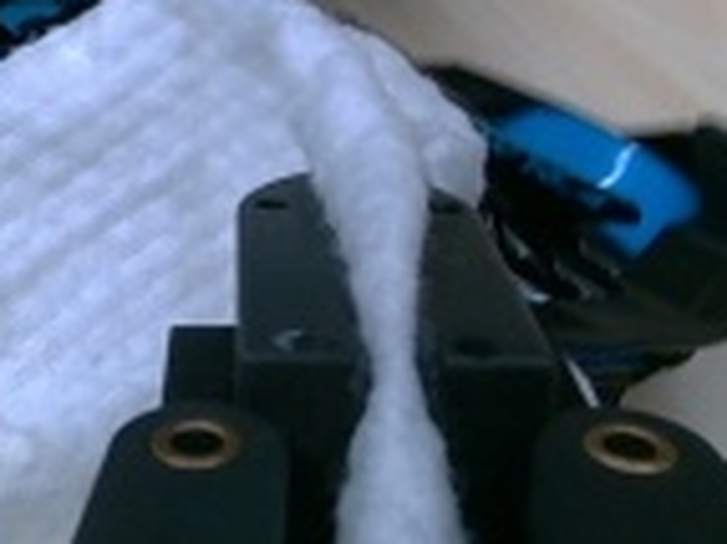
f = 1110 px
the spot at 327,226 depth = 0.097 metres.
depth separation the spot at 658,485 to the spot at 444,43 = 0.131 metres.
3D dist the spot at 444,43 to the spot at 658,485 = 0.142 metres.
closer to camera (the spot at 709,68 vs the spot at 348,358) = The spot at 348,358.
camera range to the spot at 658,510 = 0.067 metres.
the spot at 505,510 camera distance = 0.081 metres.
